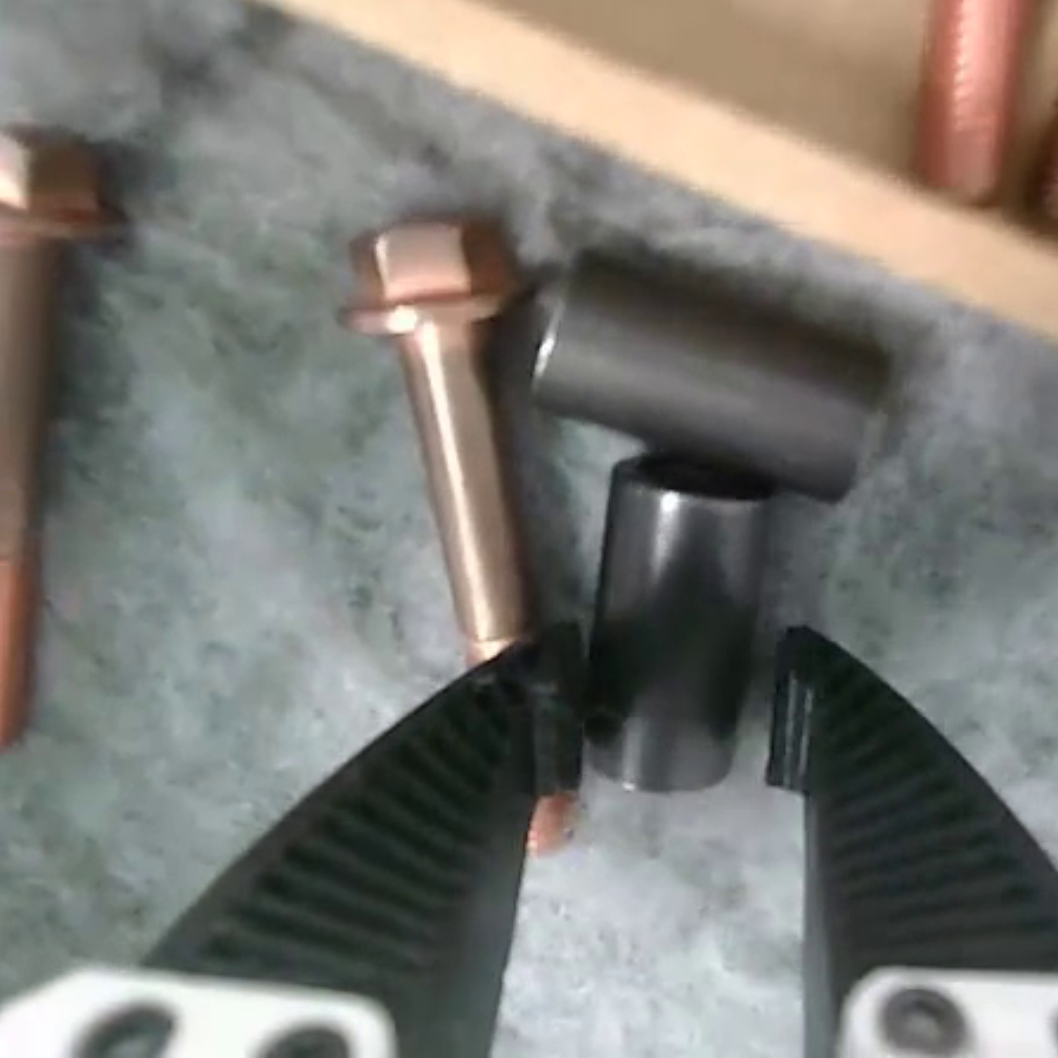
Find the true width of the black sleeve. 1.7 cm.
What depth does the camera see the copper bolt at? 11.2 cm.
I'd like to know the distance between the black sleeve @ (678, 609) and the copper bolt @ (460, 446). 2.8 cm.
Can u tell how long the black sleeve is 3.5 cm.
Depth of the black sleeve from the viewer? 10.9 cm.
